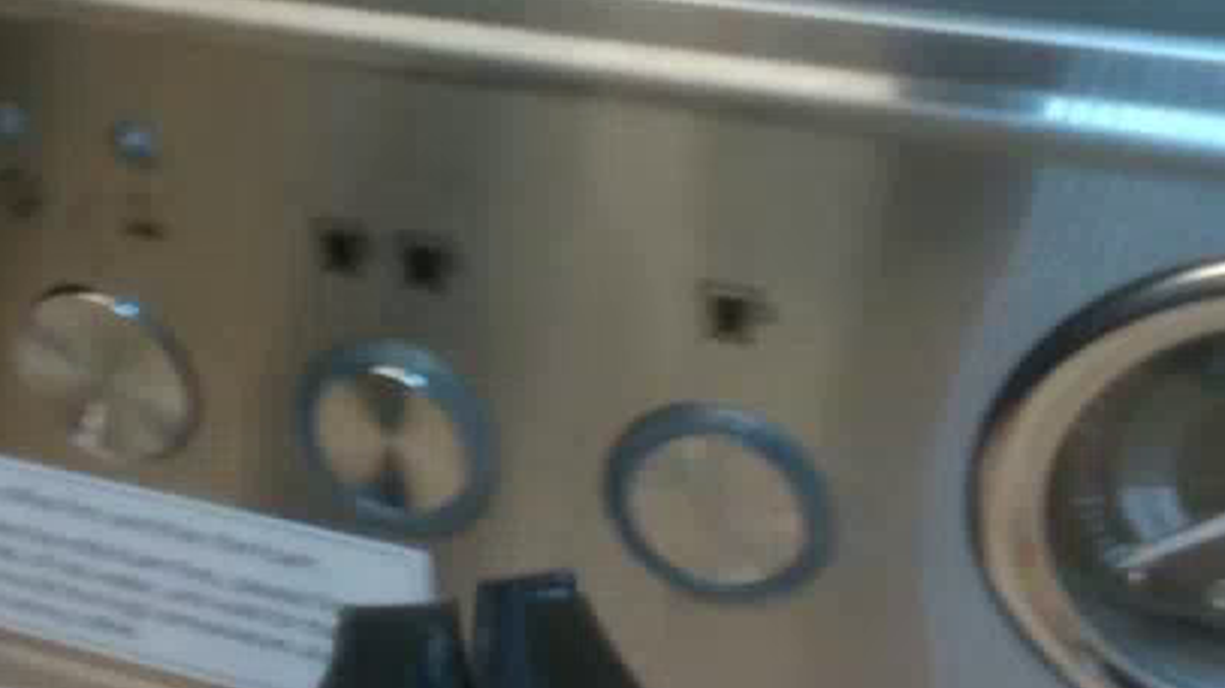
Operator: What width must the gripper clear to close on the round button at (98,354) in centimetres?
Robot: 1.9
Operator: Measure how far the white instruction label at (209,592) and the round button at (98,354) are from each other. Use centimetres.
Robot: 2.8
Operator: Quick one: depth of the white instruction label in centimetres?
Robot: 18.4
